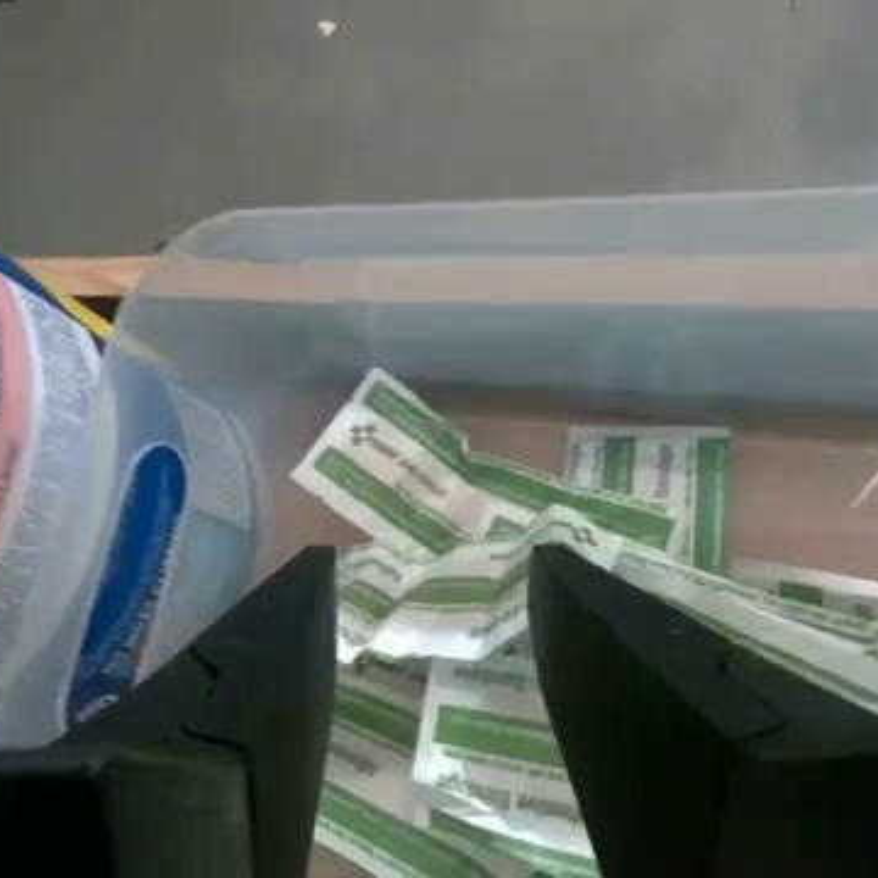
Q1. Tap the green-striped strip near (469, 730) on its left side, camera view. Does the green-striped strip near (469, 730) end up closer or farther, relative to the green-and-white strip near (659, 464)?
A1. Closer.

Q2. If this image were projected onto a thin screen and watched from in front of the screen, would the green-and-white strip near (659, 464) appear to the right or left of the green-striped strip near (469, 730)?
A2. Right.

